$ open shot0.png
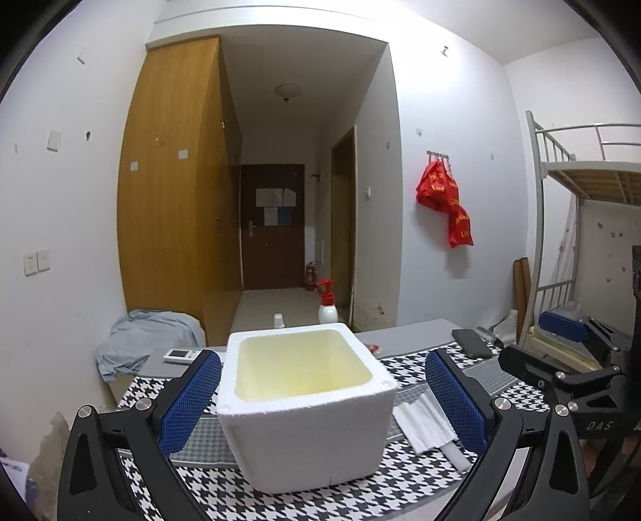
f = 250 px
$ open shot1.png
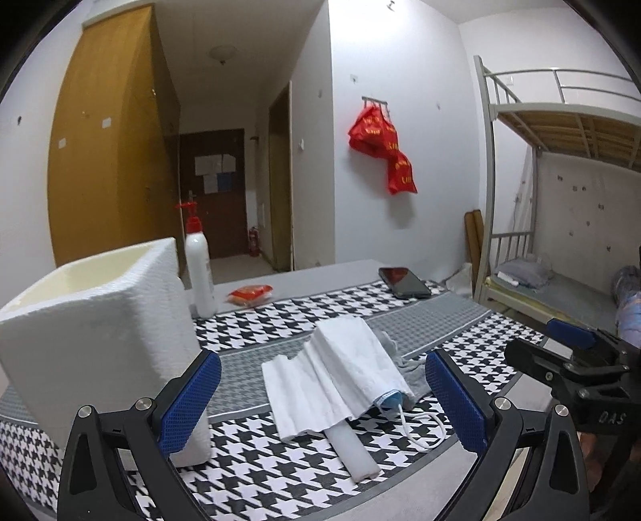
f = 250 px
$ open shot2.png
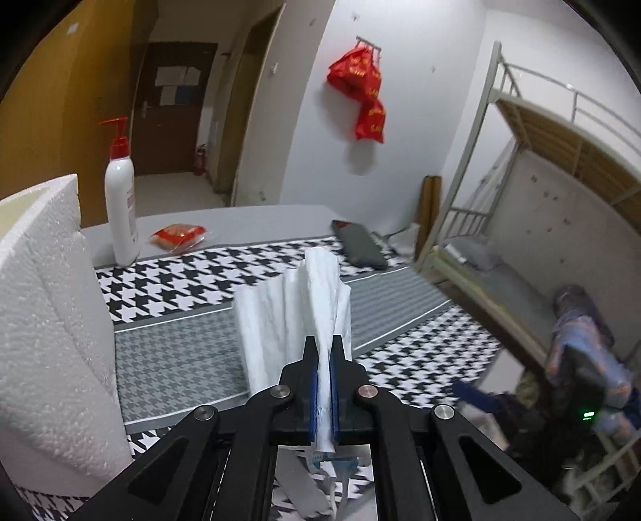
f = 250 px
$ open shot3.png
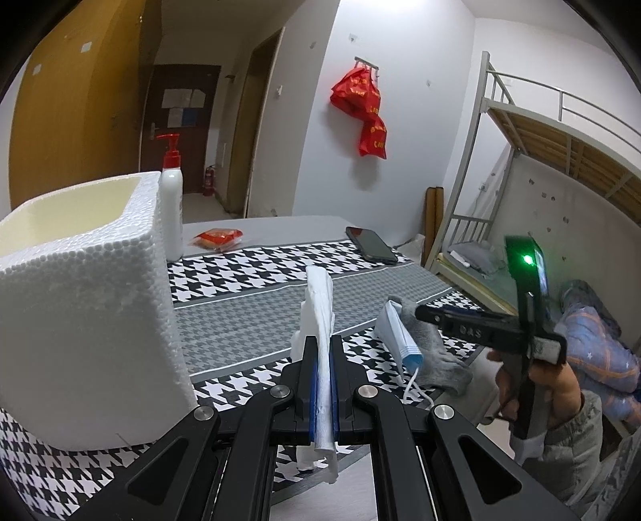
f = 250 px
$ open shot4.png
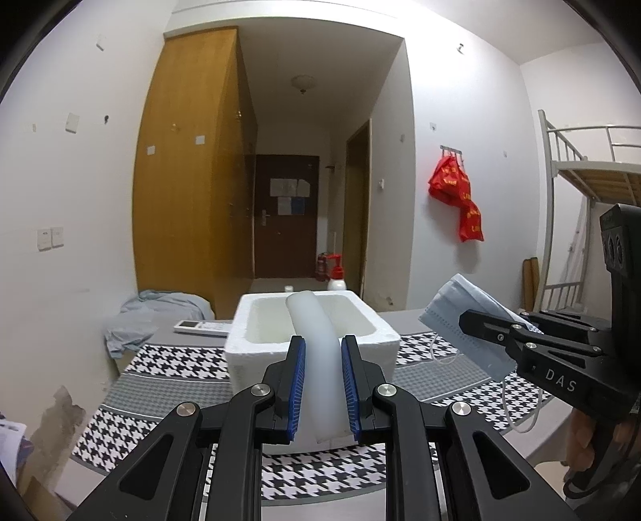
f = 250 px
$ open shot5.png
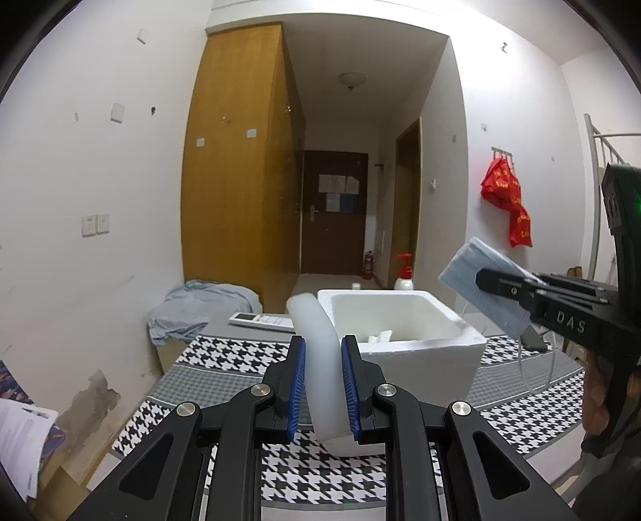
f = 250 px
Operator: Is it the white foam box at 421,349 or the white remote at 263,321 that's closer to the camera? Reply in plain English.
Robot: Between the white foam box at 421,349 and the white remote at 263,321, the one that comes first in depth is the white foam box.
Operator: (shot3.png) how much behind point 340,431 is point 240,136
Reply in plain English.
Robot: Relative to the camera, point 240,136 is deeper than point 340,431 by 2.23 m.
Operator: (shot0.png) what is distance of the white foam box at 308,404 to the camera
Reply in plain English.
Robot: The image puts the white foam box at 308,404 at a depth of 0.20 m.
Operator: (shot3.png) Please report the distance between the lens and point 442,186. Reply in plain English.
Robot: Point 442,186 has a depth from the camera of 2.19 m.
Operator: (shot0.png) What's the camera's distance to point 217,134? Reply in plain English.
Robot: From the lens, point 217,134 is about 1.67 m away.
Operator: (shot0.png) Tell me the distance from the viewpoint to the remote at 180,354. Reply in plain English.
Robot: The distance between the camera and the remote at 180,354 comes out to 0.53 m.
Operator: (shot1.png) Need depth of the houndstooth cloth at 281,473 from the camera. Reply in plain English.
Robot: The houndstooth cloth at 281,473 sits 0.15 m from the camera.
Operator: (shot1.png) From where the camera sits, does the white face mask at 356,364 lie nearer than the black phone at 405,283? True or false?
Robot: true
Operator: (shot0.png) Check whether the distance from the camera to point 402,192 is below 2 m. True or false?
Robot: true
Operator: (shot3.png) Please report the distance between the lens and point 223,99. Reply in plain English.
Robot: The depth of point 223,99 is 2.71 m.
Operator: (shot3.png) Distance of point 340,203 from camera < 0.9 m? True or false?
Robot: false
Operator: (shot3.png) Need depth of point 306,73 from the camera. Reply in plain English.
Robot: Point 306,73 lies at roughly 1.13 m from the camera.
